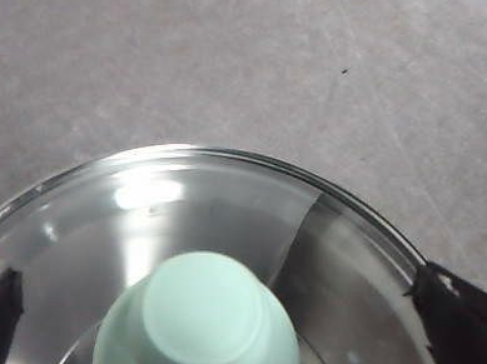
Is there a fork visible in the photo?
No, there is no fork visible in the photo.
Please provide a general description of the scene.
A round, transparent object with a shiny rim, resembling a glass lid, is seen against a plain grey surface. A smooth, rounded, mint-green object is at its center, near the bottom of the view. Dark parts, likely belonging to the gripper, are visible at the left and right edges.
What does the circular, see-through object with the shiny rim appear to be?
It appears to be a clear glass lid.
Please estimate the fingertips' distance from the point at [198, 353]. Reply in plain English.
0.015 meters in a straight line.
